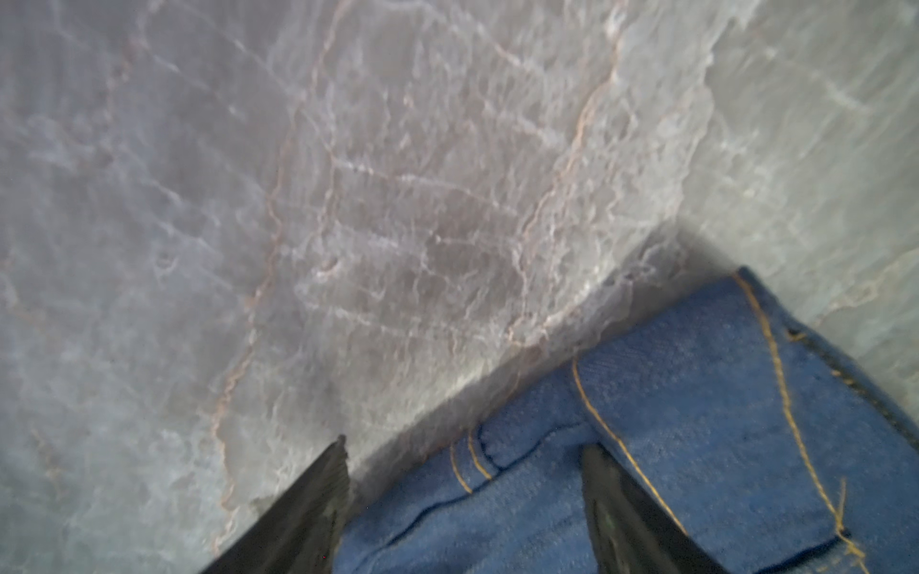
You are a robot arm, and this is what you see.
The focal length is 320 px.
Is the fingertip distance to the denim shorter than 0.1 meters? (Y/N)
Y
